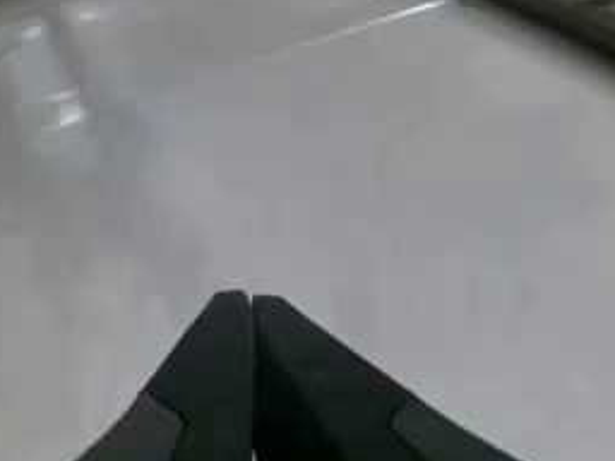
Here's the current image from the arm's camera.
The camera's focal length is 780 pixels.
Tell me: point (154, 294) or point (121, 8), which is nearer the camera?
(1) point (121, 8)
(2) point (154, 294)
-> (2)
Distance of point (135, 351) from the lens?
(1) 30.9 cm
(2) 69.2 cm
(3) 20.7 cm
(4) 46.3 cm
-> (1)
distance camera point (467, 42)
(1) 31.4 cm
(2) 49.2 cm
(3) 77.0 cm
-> (2)
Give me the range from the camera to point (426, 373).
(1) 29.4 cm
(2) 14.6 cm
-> (1)
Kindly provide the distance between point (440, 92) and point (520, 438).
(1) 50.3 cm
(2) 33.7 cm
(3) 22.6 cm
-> (3)
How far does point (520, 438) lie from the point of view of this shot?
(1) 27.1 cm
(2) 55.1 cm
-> (1)
